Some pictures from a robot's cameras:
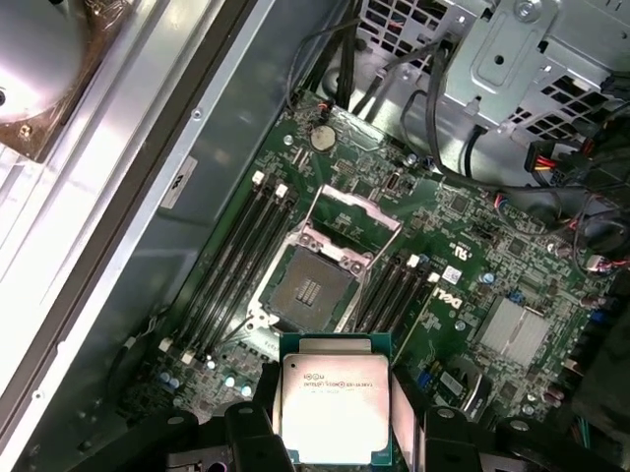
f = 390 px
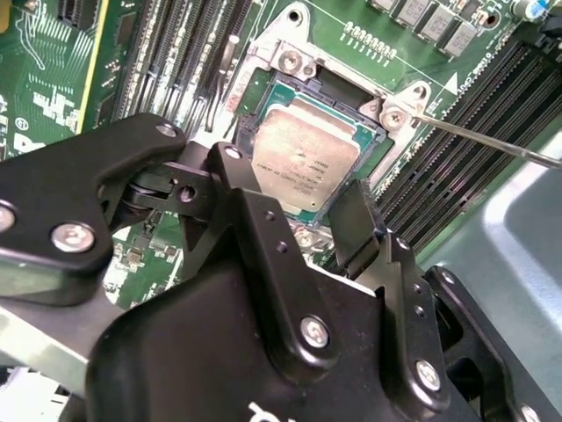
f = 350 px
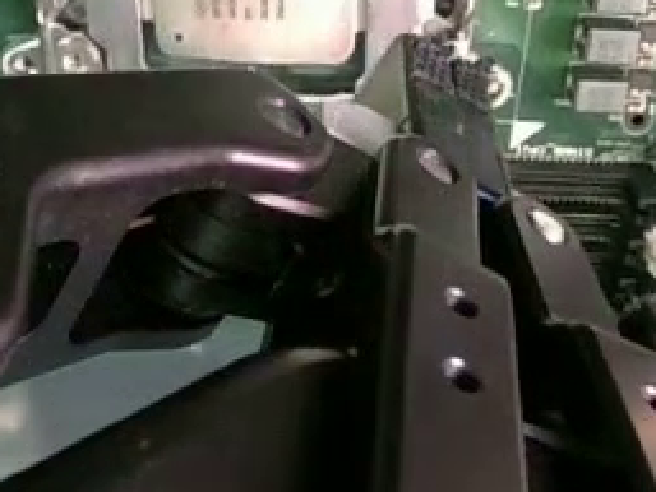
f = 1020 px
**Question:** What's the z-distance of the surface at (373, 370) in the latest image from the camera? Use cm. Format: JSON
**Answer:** {"result_cm": 8.8}

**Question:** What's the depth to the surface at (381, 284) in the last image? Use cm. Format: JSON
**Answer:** {"result_cm": 10.0}

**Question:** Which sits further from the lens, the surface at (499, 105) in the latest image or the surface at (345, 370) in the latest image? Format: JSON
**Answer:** {"result": "surface at (499, 105) in the latest image"}

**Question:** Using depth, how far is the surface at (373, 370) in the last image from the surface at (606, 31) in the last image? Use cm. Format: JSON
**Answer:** {"result_cm": 12.6}

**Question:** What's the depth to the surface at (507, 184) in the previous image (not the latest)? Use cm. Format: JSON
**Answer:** {"result_cm": 16.0}

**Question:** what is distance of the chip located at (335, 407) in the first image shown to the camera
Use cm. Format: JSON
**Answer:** {"result_cm": 14.6}

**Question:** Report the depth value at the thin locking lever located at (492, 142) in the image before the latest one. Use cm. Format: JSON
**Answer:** {"result_cm": 10.4}

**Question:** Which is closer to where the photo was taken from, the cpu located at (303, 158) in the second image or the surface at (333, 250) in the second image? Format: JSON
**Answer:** {"result": "cpu located at (303, 158) in the second image"}

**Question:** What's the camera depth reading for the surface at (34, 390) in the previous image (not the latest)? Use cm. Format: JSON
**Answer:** {"result_cm": 21.5}

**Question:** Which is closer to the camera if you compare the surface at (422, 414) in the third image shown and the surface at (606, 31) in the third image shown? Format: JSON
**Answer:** {"result": "surface at (422, 414) in the third image shown"}

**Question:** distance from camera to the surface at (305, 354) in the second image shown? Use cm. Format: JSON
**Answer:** {"result_cm": 6.1}

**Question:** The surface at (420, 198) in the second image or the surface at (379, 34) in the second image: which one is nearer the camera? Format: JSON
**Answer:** {"result": "surface at (379, 34) in the second image"}

